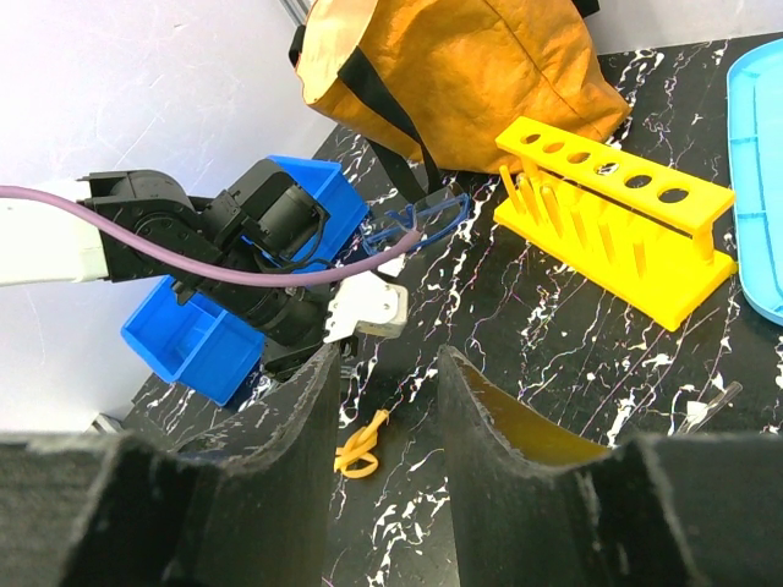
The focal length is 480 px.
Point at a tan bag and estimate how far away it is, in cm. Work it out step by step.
Location: (469, 66)
Edge pixels: (304, 86), (609, 86)
Size in the image = 609 - 304 = 305 px
Actual size ~ 33.5 cm
Distance = focal length * actual size / size in the image = 480 * 33.5 / 305 = 52.7 cm
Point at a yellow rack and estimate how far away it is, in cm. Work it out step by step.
Location: (620, 217)
Edge pixels: (507, 188), (733, 272)
Size in the image = sqrt((733 - 507)**2 + (272 - 188)**2) = 241 px
Actual size ~ 21.5 cm
Distance = focal length * actual size / size in the image = 480 * 21.5 / 241 = 42.8 cm
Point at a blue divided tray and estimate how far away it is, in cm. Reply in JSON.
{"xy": [756, 72], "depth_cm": 48.6}
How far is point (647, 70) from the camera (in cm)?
57.7
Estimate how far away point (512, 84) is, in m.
0.501
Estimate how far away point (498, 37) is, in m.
0.474
